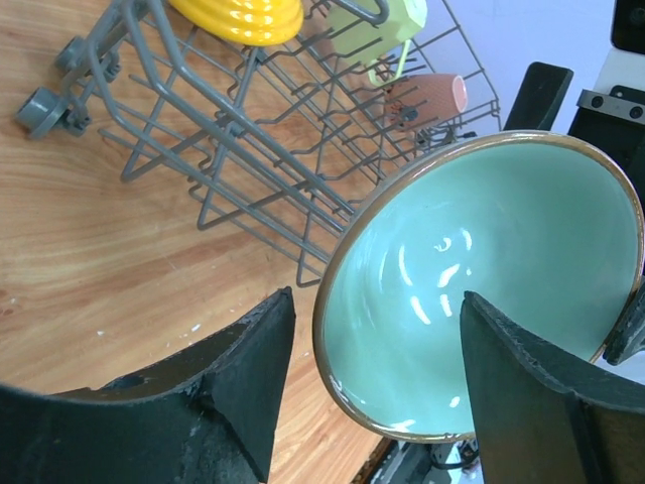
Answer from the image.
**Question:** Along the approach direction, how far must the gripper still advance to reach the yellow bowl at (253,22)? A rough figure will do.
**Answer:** 0.29 metres

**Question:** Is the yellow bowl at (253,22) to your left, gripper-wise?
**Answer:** yes

